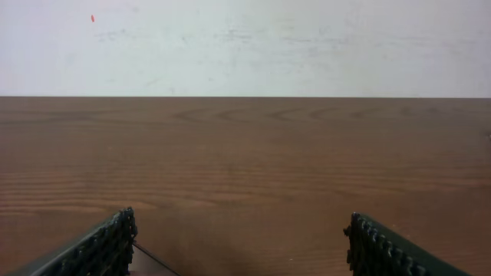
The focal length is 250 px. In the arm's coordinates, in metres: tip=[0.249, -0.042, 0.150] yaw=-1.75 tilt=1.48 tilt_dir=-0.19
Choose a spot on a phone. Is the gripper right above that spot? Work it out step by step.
Phone: pixel (149, 265)
Where the gripper would land: below the picture
Gap right in the picture ≈ -0.086 m
Gap up in the picture ≈ 0.082 m
Picture right, in the arm's axes = (cos(yaw), sin(yaw)) = (cos(-1.75), sin(-1.75)) = (-0.178, -0.984)
Picture up, in the arm's axes = (-sin(yaw), cos(yaw)) = (0.984, -0.178)
Move = gap right * picture right + gap up * picture up = -0.086 * (-0.178, -0.984) + 0.082 * (0.984, -0.178) = (0.096, 0.070) m
Target = tip + move = (0.249, -0.042) + (0.096, 0.070) = (0.345, 0.028) m
Distance to move = sqrt(0.096^2 + 0.070^2) = 0.119 m
Lined up (within 0.02 m)? 0.119 >= 0.02, so no
